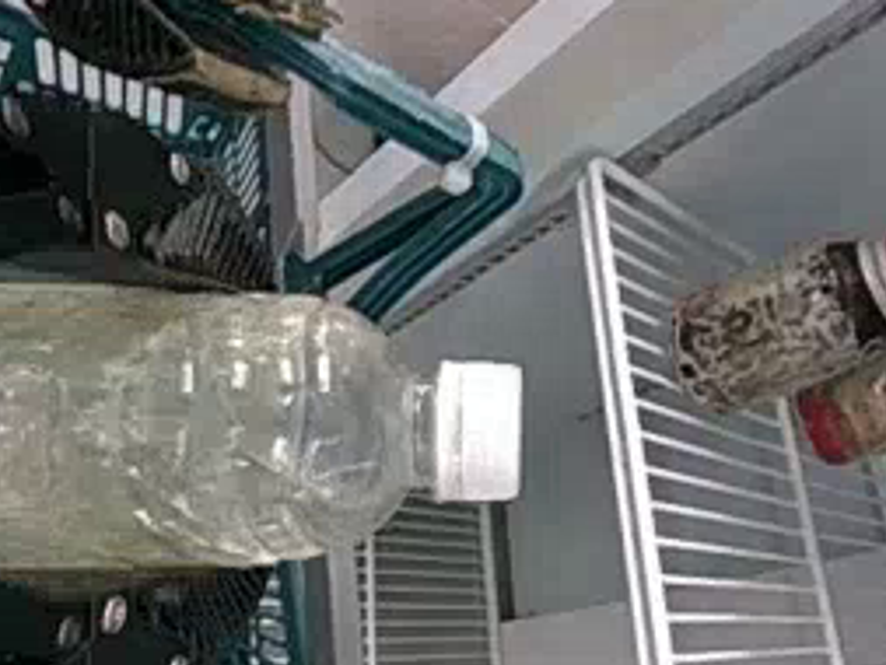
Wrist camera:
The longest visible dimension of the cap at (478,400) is 1 inch.
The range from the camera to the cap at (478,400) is 6 inches.
